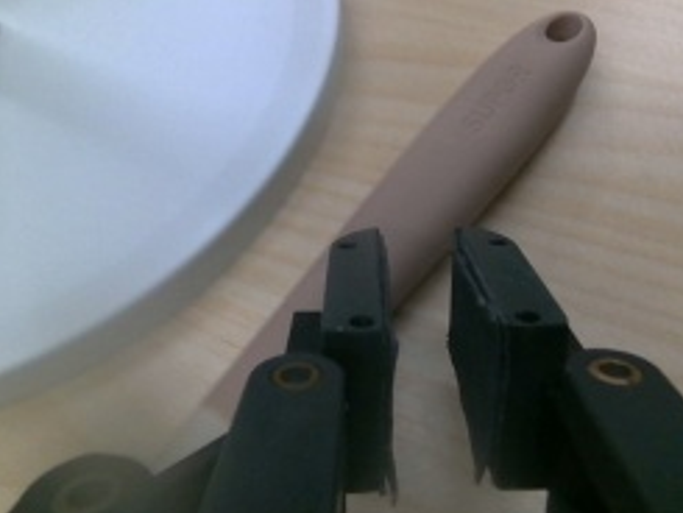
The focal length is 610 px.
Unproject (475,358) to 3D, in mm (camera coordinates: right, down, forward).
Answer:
(18, 14, 83)

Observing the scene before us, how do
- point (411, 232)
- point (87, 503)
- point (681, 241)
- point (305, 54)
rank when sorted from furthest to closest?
1. point (305, 54)
2. point (681, 241)
3. point (411, 232)
4. point (87, 503)

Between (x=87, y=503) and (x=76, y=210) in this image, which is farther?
(x=76, y=210)

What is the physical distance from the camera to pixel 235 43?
155 millimetres

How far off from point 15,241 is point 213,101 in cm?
5.4

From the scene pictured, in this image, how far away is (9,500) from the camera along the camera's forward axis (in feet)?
0.384

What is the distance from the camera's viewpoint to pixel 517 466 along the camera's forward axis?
0.076 metres

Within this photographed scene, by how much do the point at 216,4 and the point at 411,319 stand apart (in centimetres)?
10.6

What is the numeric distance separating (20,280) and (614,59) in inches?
6.02

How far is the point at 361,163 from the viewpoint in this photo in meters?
0.148

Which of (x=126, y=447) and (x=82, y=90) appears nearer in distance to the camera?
(x=126, y=447)

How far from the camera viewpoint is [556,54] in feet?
0.450

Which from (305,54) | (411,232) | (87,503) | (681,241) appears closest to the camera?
(87,503)

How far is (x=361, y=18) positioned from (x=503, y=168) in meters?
0.069

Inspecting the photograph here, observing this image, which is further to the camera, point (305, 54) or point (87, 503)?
point (305, 54)

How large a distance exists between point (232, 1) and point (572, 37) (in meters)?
0.089

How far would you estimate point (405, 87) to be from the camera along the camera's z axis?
0.159 meters

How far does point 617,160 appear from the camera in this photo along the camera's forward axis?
141mm

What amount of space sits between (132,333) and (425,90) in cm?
9.3

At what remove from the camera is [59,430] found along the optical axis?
0.403ft

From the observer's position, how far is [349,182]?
146 mm

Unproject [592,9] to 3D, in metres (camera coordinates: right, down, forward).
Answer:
(0.071, -0.070, 0.166)

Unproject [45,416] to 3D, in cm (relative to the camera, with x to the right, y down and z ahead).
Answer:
(-5.9, 3.2, 12.5)
